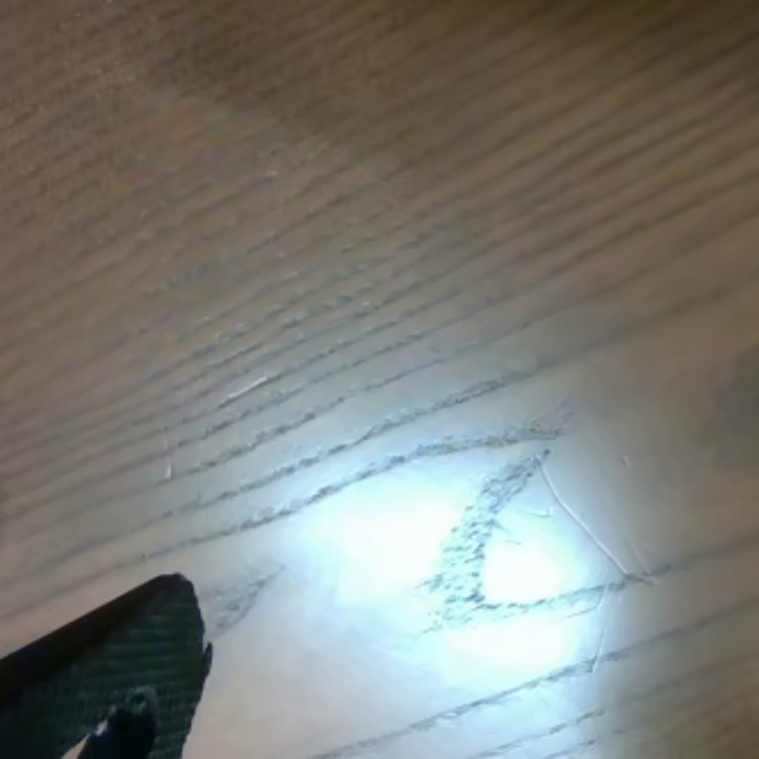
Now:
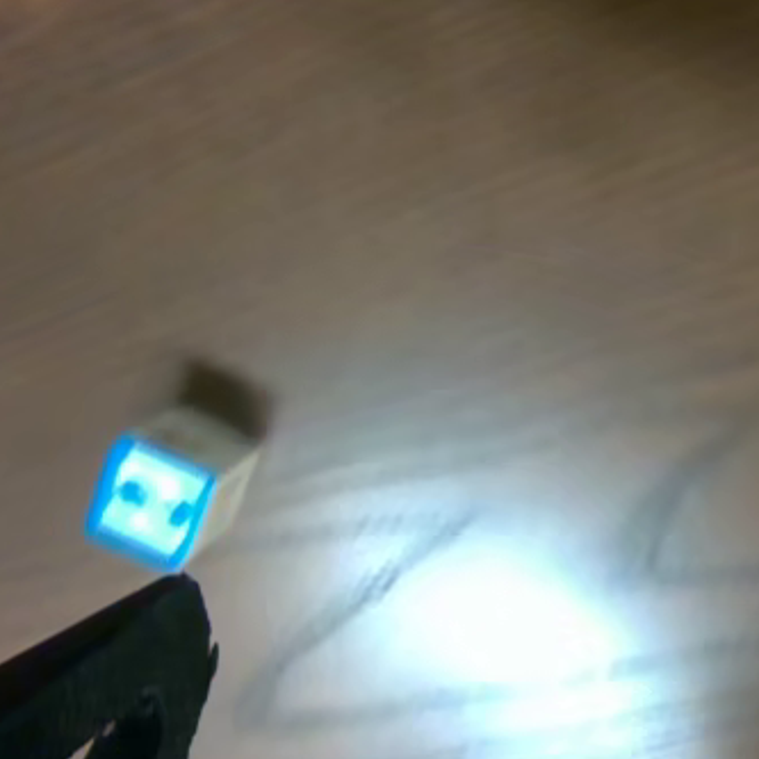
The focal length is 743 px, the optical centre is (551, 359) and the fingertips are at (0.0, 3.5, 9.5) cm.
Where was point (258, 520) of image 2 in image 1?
[8, 626]
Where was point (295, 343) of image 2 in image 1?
out of view
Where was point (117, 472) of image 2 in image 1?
out of view
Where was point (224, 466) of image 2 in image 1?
out of view
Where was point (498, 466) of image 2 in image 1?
[281, 515]
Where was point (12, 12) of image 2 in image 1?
out of view
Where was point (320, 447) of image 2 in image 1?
[62, 531]
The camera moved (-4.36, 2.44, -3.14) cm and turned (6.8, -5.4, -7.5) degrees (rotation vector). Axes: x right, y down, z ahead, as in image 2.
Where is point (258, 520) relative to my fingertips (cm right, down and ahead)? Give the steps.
Match in image 1: (8, 626)
Lens distortion: small
Corrected for the turn = (8, 626) rotated by (-6.8, 5.4, 7.5) degrees = (54, 640)
Parallax in x = 54 − 258 = -204 px
Pixels from centre = 54 − 551 = -497 px
Depth = (focal length × move right − pixels from centre × move ahead) / parallax = (743 × (-4.36) − (-497) × (-3.14)) / (-204) = (-3239.48 − 1560.58) / (-204) = -4800.06 / (-204) = 23.5 cm
Right of the camera = (x − centre x) × depth / focal length = (258 − 551) × 23.5 / 743 = -9.3 cm
Down from the camera = (y − centre y) × depth / focal length = (520 − 359) × 23.5 / 743 = 5.1 cm
From the fingertips = (right, down, depth) − fingertips = (-9.3, 5.1, 23.5) − (0.0, 3.5, 9.5) = (-9.3, 1.6, 14.0) cm
Would closing now pinch that exact spot? no
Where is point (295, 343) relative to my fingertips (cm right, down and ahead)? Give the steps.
Match in image 1: out of view, so can't triangulate
Estimated depth ≈ 22.0 cm
Right of the camera = (x − centre x) × depth / focal length = (295 − 551) × 22.0 / 743 = -7.6 cm
Down from the camera = (y − centre y) × depth / focal length = (343 − 359) × 22.0 / 743 = -0.5 cm
From the fingertips = (right, down, depth) − fingertips = (-7.6, -0.5, 22.0) − (0.0, 3.5, 9.5) = (-7.6, -4.0, 12.5) cm
Would closing now pinch that exact spot? no
